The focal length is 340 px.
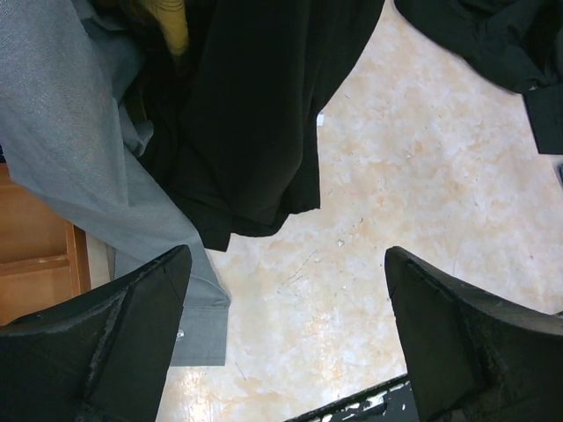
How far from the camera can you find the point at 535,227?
1.733 feet

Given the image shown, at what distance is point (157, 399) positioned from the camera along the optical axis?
11.3cm

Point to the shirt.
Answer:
[256, 115]

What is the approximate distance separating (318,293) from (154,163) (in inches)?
8.81

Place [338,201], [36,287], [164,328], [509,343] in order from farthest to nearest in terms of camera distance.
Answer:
1. [338,201]
2. [36,287]
3. [164,328]
4. [509,343]

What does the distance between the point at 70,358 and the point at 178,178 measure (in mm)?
278

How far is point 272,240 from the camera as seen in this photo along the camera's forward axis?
390 millimetres

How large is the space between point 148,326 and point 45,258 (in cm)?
23.1

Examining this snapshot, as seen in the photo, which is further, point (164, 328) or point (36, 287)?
point (36, 287)

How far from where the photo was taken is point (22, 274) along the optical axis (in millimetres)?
304

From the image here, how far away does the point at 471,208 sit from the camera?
497 mm

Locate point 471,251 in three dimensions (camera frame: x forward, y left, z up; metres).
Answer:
(0.476, -0.258, -0.056)

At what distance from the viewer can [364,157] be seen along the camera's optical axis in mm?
459

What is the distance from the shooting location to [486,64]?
0.563m

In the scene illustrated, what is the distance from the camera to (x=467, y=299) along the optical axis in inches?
3.46

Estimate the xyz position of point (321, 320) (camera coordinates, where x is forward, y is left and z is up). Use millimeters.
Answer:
(384, -40, -122)

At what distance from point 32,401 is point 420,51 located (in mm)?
626

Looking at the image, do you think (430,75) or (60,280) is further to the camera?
(430,75)
